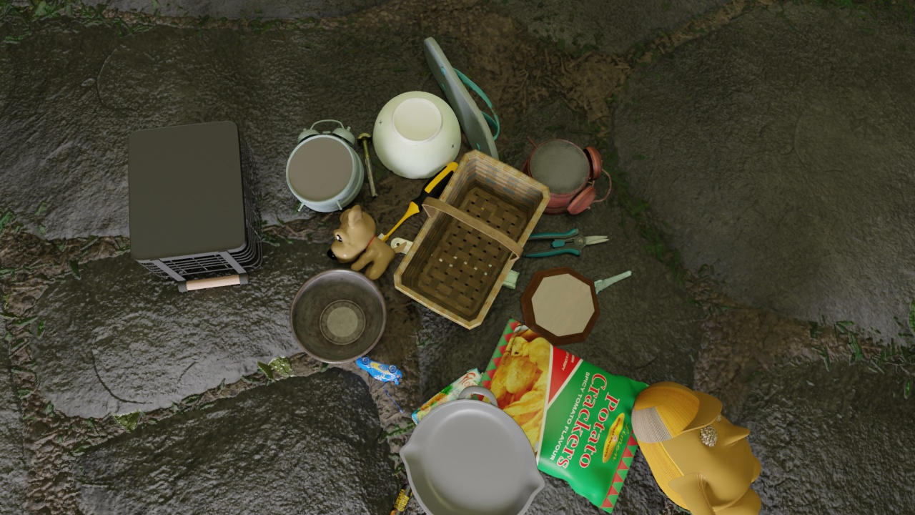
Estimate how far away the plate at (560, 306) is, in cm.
105.3
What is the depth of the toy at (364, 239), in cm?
103.6
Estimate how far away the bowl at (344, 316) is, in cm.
101.4
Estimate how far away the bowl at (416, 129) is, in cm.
110.6
